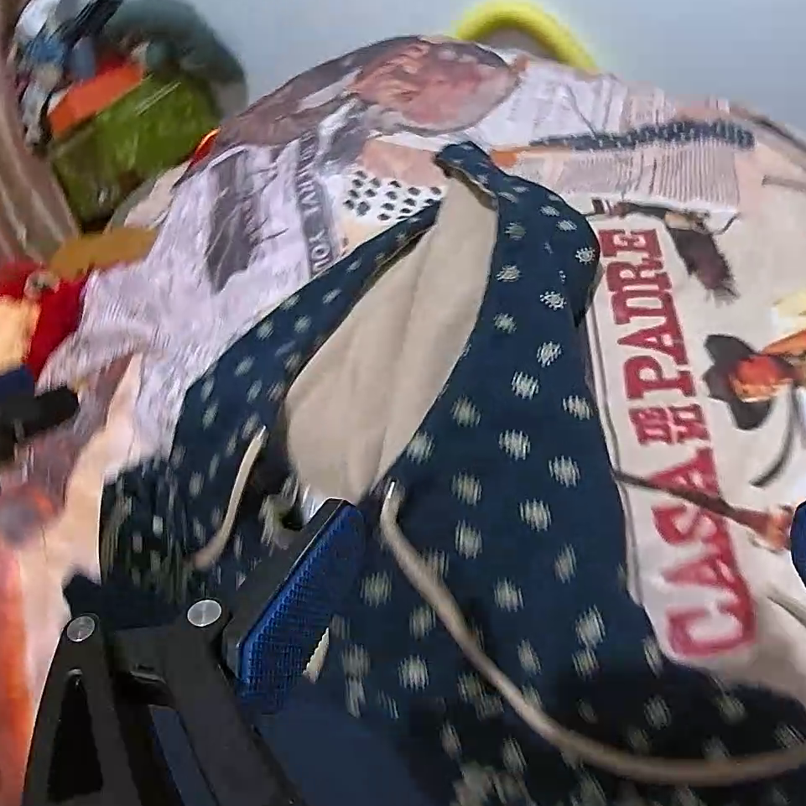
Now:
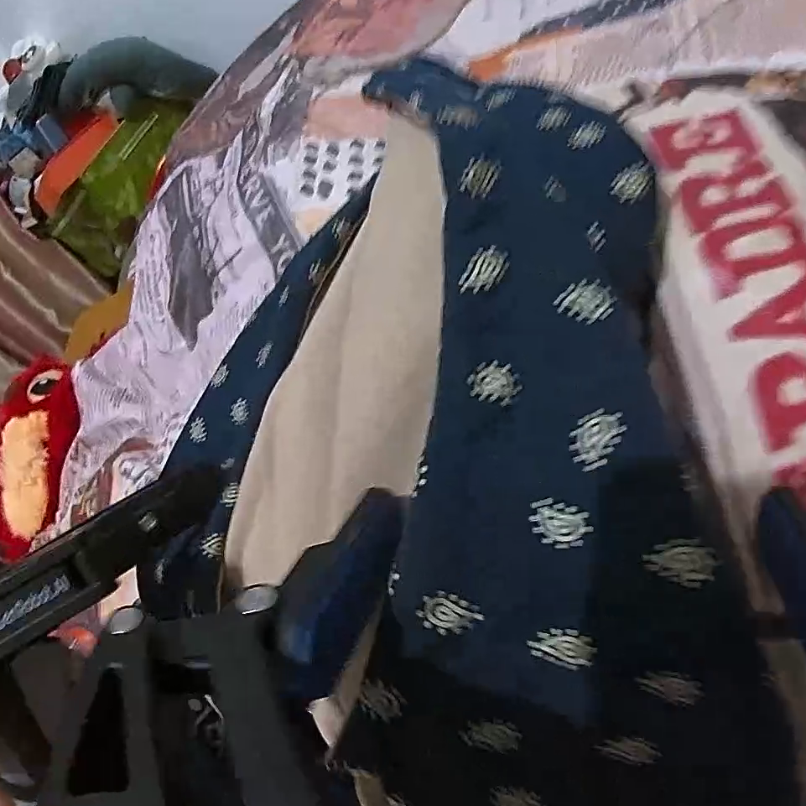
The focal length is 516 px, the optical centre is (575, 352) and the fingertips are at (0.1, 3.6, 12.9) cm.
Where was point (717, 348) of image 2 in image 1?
[610, 346]
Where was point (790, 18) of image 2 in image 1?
[712, 175]
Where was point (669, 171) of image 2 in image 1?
[605, 255]
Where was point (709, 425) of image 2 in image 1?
[598, 380]
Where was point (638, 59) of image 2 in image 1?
[606, 183]
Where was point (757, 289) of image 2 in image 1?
[638, 323]
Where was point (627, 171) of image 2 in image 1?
[585, 249]
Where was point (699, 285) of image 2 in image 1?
[607, 315]
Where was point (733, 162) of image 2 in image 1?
[643, 258]
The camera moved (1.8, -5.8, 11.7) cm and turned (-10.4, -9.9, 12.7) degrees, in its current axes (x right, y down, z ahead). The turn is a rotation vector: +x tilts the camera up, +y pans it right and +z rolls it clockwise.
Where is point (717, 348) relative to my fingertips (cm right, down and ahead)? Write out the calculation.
In image 1: (610, 346)
Lens distortion: small
Without the rotation = (610, 346) rotated by (10.4, 9.9, -12.7) degrees = (690, 232)
Parallax in y = 232 - 348 = -116 px
Pixels from centre = 232 - 352 = -120 px
Depth = (focal length * move down - pixels from centre * move ahead) / parallax = (516 * (-5.8) - (-120) * 11.7) / (-116) = (-2992.8 - (-1404)) / (-116) = -1588.8 / (-116) = 13.7 cm
Right of the camera = (x - centre x) * depth / focal length = (717 - 575) * 13.7 / 516 = 3.8 cm
Down from the camera = (y - centre y) * depth / focal length = (348 - 352) * 13.7 / 516 = -0.1 cm
Offset = (right, down, depth) - fingertips = (3.8, -0.1, 13.7) - (0.1, 3.6, 12.9) = (3.7, -3.7, 0.8) cm
Is that point where the fingertips would close? no
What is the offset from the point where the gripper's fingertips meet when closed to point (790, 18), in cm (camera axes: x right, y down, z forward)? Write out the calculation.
In image 1: (712, 175)
Lens distortion: too large to triangulate
Depth by eye ≈ 19.8 cm
Right of the camera ≈ 10.6 cm
Down from the camera ≈ -16.4 cm
Offset = (right, down, depth) - fingertips = (10.6, -16.4, 19.8) - (0.1, 3.6, 12.9) = (10.5, -20.0, 6.9) cm
Is that point where the fingertips would close? no
